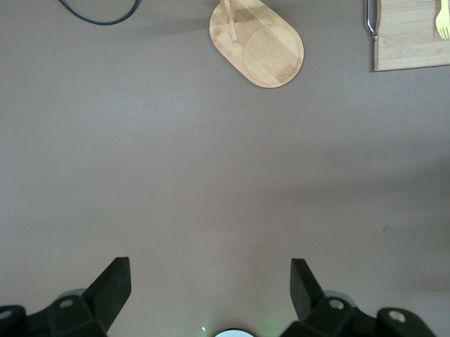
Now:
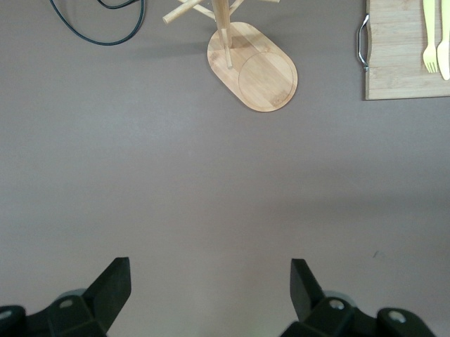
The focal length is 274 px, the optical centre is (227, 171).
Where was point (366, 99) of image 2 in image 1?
[375, 70]
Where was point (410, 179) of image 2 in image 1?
[421, 151]
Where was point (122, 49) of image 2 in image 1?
[122, 28]
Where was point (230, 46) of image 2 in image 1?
[233, 20]
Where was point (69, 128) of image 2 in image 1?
[74, 113]
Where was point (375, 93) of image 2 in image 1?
[384, 64]
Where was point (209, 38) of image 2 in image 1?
[210, 12]
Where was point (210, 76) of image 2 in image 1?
[214, 53]
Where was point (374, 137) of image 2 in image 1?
[383, 110]
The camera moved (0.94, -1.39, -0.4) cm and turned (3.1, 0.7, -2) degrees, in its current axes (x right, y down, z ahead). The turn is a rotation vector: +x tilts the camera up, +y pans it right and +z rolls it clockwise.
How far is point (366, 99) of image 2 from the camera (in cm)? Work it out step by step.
Same point in image 1: (375, 70)
Lens distortion: small
With the camera's turn undone = (375, 70) rotated by (-3.1, -0.7, 2) degrees = (371, 92)
Disparity in y = 92 - 99 = -7 px, too small to triangulate
Depth: about 59.5 cm
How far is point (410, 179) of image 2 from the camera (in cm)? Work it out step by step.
Same point in image 1: (421, 151)
Lens distortion: small
With the camera's turn undone = (421, 151) rotated by (-3.1, -0.7, 2) degrees = (416, 173)
Disparity in x = 416 - 410 = 6 px, too small to triangulate
Depth: about 61.6 cm
